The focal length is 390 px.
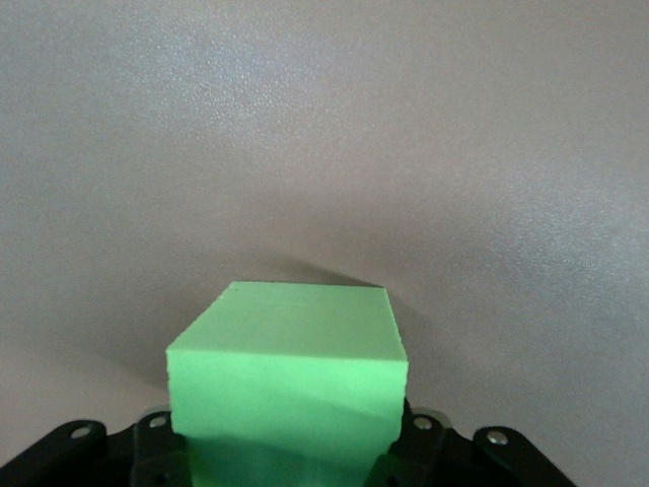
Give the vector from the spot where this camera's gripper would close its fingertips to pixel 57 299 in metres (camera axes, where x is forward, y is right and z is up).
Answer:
(0.000, -0.104, 0.040)

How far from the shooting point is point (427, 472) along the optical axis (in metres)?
0.086

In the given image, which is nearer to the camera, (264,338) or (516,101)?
(264,338)

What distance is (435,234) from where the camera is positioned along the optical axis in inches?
5.88

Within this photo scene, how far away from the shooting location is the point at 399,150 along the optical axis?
5.65 inches

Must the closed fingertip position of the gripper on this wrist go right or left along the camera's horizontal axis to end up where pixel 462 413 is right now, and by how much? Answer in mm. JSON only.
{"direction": "right", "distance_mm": 67}

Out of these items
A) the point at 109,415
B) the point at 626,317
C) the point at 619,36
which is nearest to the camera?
the point at 619,36

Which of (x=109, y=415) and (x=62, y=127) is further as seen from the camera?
(x=109, y=415)

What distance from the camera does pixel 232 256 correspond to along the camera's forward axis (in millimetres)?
156

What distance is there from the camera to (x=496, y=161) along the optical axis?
14.2 centimetres

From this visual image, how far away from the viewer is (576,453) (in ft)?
0.544

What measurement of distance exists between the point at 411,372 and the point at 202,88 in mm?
137

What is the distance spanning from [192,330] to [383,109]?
0.322 ft

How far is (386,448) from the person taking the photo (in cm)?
10.1

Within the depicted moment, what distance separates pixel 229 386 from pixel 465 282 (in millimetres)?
97

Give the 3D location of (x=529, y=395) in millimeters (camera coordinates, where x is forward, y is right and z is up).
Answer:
(161, 84, -61)

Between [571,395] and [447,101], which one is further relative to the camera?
[571,395]

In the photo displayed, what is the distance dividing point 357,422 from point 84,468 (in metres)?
0.071

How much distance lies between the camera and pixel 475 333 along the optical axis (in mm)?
157

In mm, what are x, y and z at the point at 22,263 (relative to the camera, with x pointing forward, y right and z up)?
(162, -127, -6)

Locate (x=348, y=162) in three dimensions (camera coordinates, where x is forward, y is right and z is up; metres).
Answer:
(0.145, 0.008, 0.031)

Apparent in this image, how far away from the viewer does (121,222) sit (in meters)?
0.156

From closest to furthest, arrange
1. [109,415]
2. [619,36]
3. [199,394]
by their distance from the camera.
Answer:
1. [199,394]
2. [619,36]
3. [109,415]

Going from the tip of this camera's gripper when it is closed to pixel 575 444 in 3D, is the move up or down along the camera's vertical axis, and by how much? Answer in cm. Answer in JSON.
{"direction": "down", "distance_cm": 2.1}

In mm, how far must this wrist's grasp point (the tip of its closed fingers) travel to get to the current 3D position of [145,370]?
69

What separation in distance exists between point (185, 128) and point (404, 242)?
0.093 metres

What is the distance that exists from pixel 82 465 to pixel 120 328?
2.90 inches
